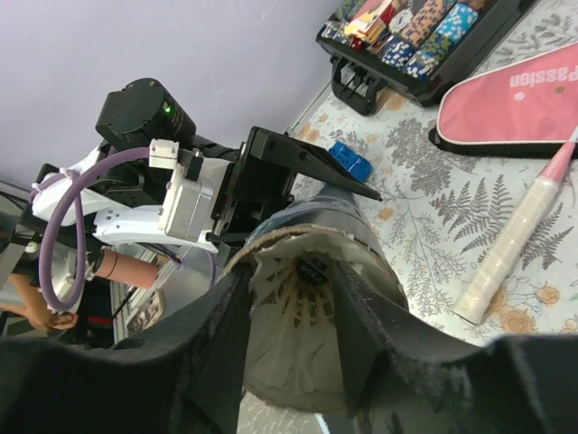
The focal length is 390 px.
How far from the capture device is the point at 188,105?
0.75 m

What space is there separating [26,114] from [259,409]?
0.61 meters

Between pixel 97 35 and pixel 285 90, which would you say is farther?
pixel 285 90

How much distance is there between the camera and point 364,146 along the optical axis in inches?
24.24

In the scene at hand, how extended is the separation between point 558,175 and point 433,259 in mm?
156

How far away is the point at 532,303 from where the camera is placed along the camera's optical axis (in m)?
0.37

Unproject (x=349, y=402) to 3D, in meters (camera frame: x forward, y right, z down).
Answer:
(0.106, 0.016, 0.051)

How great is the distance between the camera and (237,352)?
110mm

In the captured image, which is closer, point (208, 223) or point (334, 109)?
point (208, 223)

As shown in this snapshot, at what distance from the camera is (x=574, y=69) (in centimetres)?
41.5

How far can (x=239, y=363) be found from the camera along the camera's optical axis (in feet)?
0.37

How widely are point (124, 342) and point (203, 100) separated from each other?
2.431ft

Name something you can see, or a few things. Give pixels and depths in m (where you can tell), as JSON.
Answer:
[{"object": "small blue block", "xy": [349, 161]}, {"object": "white shuttlecock", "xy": [287, 339], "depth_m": 0.148}]

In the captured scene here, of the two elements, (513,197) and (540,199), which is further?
(513,197)

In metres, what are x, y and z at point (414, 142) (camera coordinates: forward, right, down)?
(0.547, 0.177, -0.105)

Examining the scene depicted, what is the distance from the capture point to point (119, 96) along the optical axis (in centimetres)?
33.1

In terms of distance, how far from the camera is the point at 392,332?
80mm

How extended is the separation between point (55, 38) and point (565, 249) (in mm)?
746
